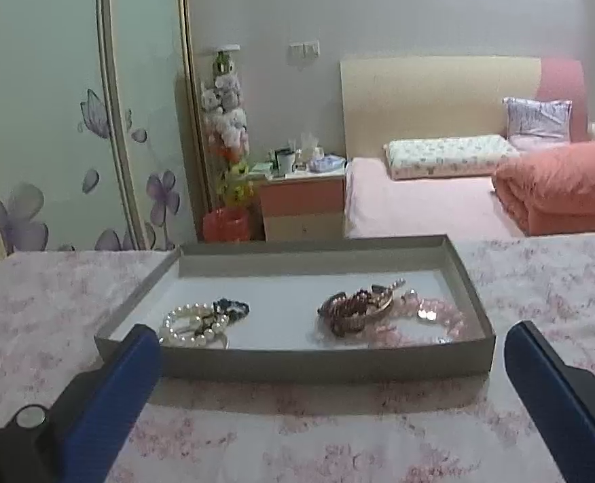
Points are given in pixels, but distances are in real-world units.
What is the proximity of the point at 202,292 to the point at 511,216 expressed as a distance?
125.1 centimetres

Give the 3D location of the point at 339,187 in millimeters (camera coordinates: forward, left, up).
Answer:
(2076, -212, 272)

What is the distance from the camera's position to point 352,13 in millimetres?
2071

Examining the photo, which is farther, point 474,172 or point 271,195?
point 271,195

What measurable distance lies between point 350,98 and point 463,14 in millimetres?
837

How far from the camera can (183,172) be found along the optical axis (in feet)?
7.373

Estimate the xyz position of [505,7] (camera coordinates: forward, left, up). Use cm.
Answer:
(191.5, -118.0, 134.2)

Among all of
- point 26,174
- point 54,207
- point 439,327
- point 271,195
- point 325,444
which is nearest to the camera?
point 325,444

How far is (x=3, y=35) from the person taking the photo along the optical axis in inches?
35.60

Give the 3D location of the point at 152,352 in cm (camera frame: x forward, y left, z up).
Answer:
(10.6, 4.0, -3.0)

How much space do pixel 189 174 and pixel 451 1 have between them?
5.922 feet

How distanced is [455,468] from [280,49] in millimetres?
2341

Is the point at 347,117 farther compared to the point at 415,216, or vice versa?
the point at 347,117

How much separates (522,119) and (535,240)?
1861mm

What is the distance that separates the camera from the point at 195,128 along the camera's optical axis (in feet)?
7.701

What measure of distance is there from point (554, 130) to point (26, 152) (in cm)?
245.1

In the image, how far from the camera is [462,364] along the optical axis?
11.01 inches

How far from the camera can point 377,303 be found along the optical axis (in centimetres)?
36.6

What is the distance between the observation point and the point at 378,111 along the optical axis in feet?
7.158

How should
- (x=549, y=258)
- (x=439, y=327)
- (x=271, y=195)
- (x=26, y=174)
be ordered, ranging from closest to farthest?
(x=439, y=327) → (x=549, y=258) → (x=26, y=174) → (x=271, y=195)

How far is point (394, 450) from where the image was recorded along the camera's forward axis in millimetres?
234

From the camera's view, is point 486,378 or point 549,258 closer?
point 486,378

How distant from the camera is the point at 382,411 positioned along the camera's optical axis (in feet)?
0.881
